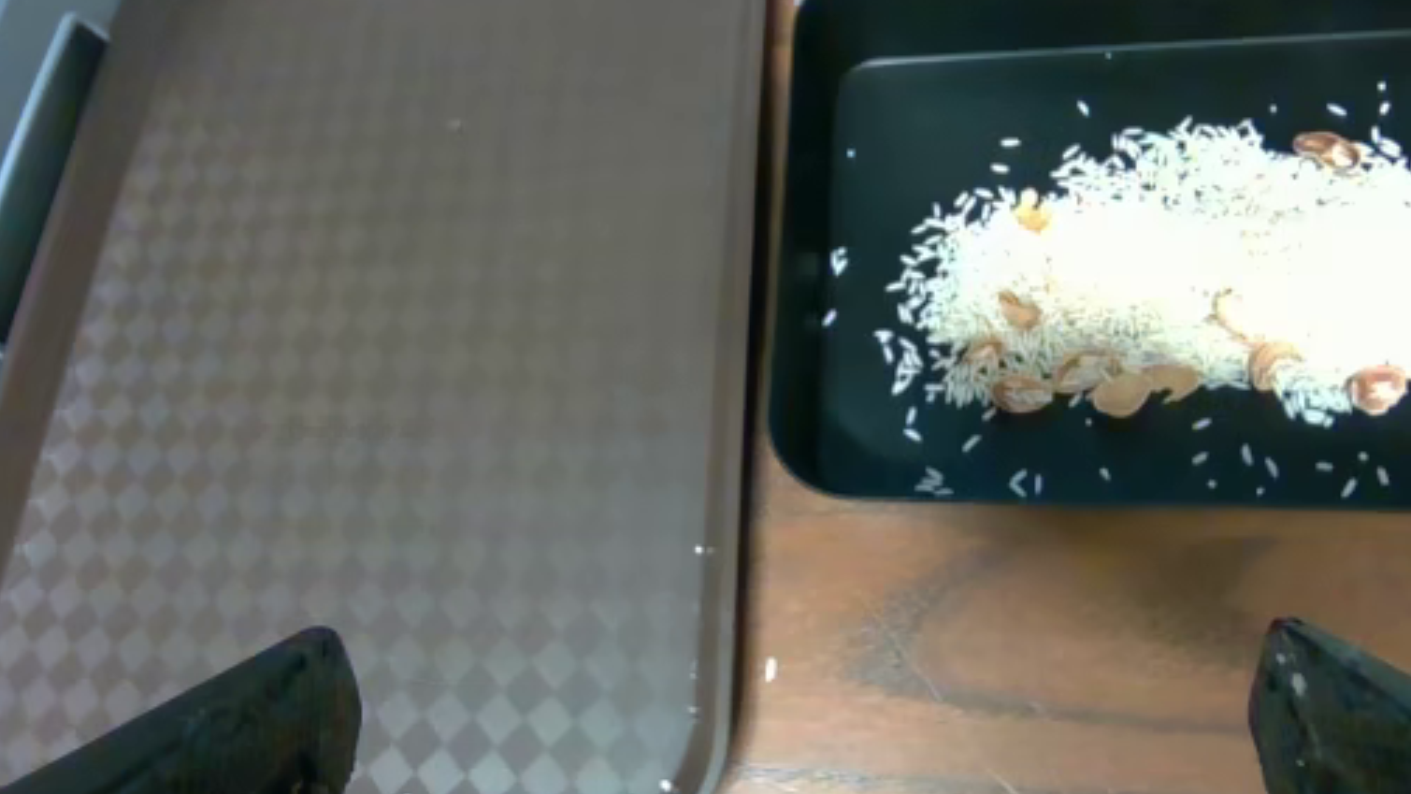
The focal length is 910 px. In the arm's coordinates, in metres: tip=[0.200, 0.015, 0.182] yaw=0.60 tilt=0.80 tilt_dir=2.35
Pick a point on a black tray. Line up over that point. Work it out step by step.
Black tray: pixel (1258, 29)
Spot straight below the gripper: (901, 707)
Gap right in the image ≈ 0.134 m
Gap up in the image ≈ 0.227 m
Image right, in the arm's axes = (cos(yaw), sin(yaw)) = (cos(0.60), sin(0.60)) = (0.825, 0.565)
Image up, in the arm's axes = (-sin(yaw), cos(yaw)) = (-0.565, 0.825)
Move = gap right * image right + gap up * image up = 0.134 * (0.825, 0.565) + 0.227 * (-0.565, 0.825) = (-0.018, 0.263) m
New position = tip + move = (0.200, 0.015) + (-0.018, 0.263) = (0.182, 0.278) m
Distance to move = sqrt((-0.018)^2 + 0.263^2) = 0.264 m
Already lined up (within 0.02 m)? 0.264 >= 0.02, so no
